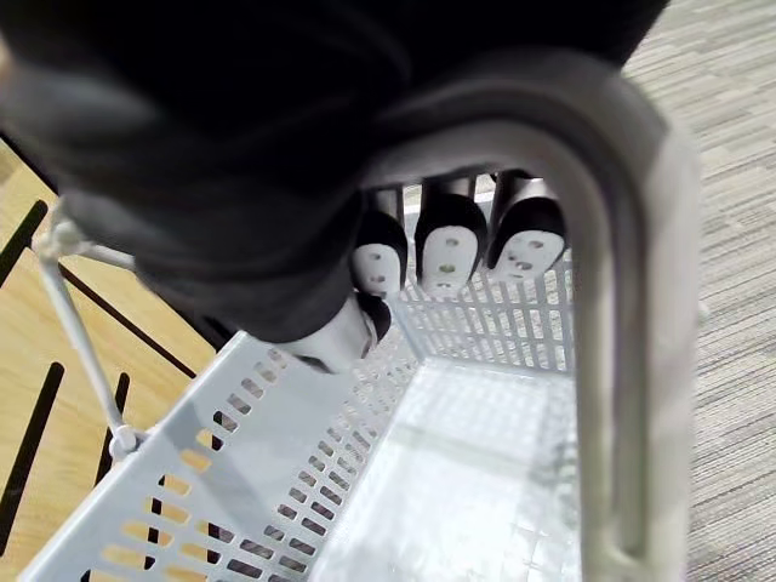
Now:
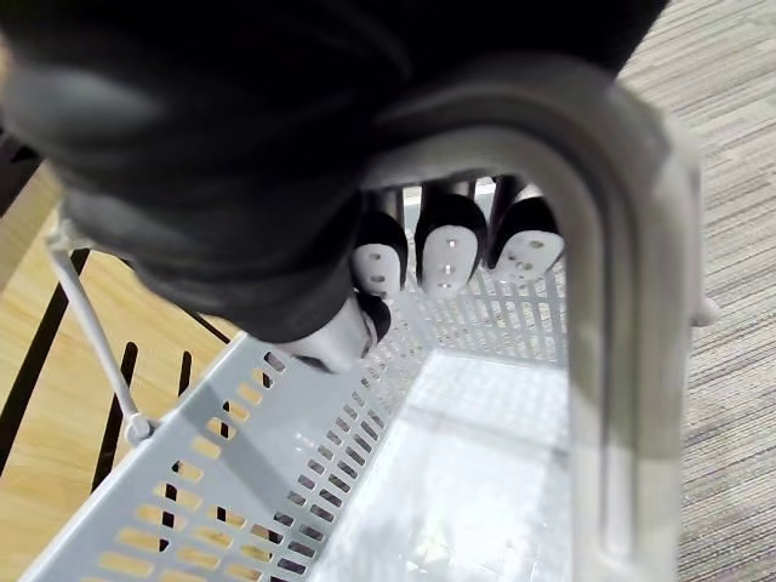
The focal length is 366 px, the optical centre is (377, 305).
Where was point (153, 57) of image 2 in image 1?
on the gripper
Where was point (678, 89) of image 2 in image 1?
hidden
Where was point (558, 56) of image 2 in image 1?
on the gripper
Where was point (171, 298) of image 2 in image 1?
on the gripper
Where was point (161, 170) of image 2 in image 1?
on the gripper
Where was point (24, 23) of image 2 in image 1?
on the gripper
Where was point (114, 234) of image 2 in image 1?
on the gripper
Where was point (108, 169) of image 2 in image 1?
on the gripper
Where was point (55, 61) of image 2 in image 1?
on the gripper
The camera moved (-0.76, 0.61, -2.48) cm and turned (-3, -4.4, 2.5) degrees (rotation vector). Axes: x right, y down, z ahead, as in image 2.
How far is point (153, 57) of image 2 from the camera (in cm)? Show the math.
In image 1: it moves with the camera, so can't triangulate
Depth by eye ≈ 4.2 cm
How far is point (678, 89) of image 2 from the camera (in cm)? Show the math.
In image 1: hidden, so can't triangulate
Depth by eye ≈ 87.8 cm
